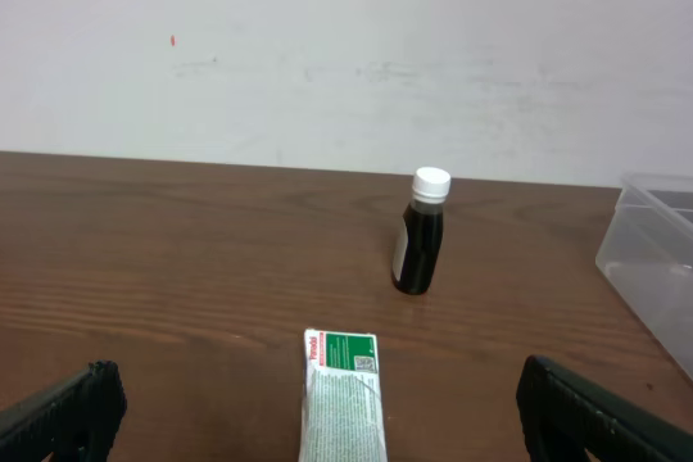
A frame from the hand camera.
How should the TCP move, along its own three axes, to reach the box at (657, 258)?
300 mm to the right, 105 mm down and 240 mm forward
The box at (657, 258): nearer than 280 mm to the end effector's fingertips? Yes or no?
No
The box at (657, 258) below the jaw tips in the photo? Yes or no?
No
